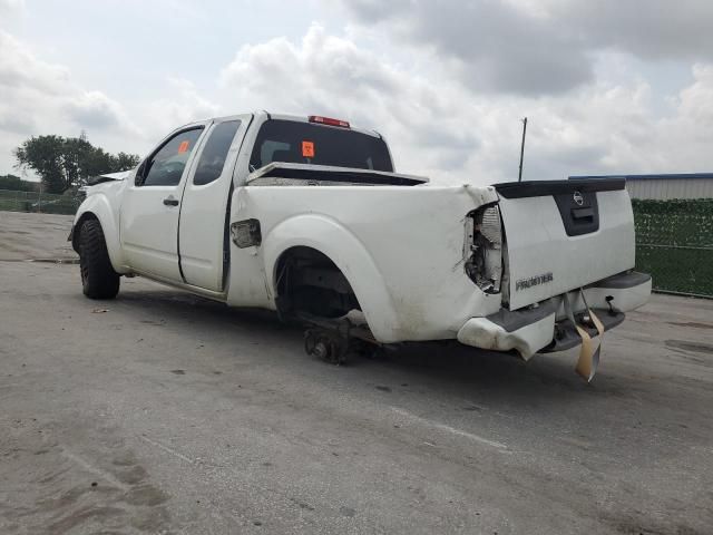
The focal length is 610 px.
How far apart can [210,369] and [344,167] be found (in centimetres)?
225

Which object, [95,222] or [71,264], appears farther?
[71,264]

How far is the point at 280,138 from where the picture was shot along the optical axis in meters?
5.29

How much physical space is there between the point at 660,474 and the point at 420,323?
145cm

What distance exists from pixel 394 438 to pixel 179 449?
108cm

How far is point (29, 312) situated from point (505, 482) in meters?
5.04

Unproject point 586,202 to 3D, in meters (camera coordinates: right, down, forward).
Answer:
(1.59, -0.45, 4.23)

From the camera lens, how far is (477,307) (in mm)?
3443

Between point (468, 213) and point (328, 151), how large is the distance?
8.28ft

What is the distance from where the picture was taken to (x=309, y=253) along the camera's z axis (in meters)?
4.46

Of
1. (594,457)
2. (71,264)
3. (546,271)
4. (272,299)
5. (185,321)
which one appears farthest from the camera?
(71,264)

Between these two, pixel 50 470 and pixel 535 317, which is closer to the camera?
pixel 50 470

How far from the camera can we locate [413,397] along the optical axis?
156 inches

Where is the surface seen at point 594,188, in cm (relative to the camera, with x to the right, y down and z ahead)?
(168, -55, 433)

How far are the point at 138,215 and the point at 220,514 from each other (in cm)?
432

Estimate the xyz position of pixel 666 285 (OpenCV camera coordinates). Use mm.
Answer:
(6334, 375, 12516)

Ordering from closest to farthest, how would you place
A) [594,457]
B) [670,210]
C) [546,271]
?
[594,457] < [546,271] < [670,210]

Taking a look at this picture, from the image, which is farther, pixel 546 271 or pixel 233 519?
pixel 546 271

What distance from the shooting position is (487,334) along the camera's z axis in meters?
3.37

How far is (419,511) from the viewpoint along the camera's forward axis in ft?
8.03

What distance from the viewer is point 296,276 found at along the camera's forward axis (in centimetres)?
469

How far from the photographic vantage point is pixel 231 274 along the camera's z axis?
4922 mm

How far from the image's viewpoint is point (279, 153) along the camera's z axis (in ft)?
17.3
